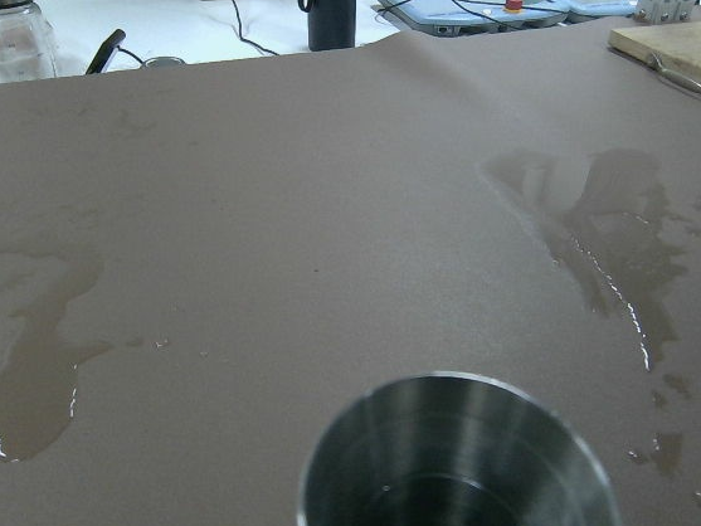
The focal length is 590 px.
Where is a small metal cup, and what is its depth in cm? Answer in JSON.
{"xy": [456, 473], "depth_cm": 11.2}
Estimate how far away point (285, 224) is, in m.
0.342
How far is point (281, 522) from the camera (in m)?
0.201
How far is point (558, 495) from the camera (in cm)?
9.7
